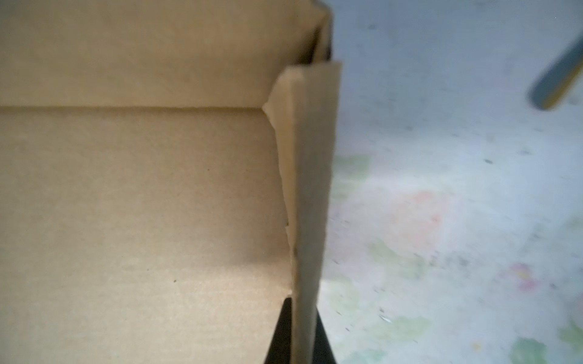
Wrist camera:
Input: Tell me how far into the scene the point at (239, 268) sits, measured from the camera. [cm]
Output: Roughly 12.6 centimeters
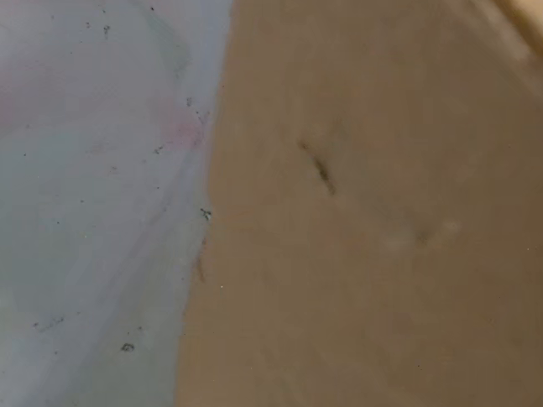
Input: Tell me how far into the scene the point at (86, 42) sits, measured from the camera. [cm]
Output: Roughly 20.2 centimeters
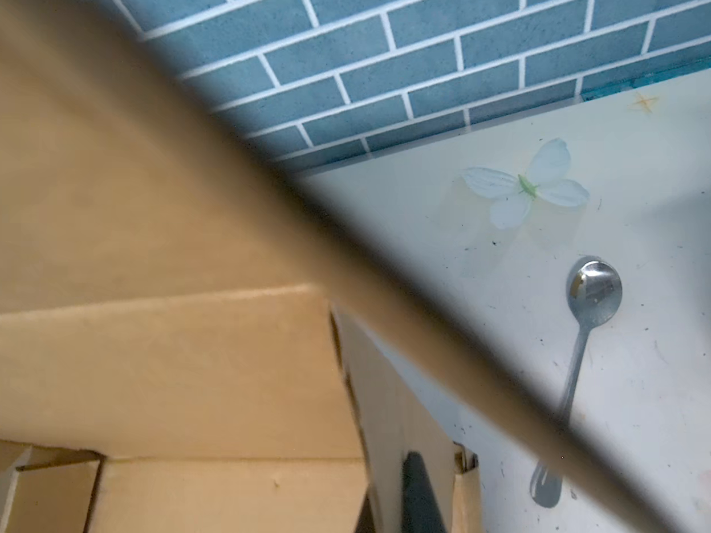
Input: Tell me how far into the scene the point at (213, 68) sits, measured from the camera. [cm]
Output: Roughly 39.9 centimeters
